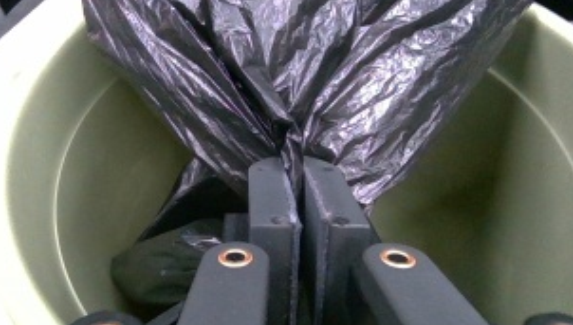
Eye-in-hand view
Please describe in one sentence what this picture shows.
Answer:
A dark robotic gripper is pinching a shiny black plastic bag over a rounded, pale greenish container.
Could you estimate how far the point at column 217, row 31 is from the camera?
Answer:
Around 0.126 m.
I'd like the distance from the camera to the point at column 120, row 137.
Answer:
Around 0.195 m.
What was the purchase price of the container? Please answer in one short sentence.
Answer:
The container's purchase price cannot be determined from the photo.
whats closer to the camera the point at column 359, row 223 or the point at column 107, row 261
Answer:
The point at column 359, row 223.
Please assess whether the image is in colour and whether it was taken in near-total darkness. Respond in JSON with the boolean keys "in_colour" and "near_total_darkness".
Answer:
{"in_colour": true, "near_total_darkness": false}
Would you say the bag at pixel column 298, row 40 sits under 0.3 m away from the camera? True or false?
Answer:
True.
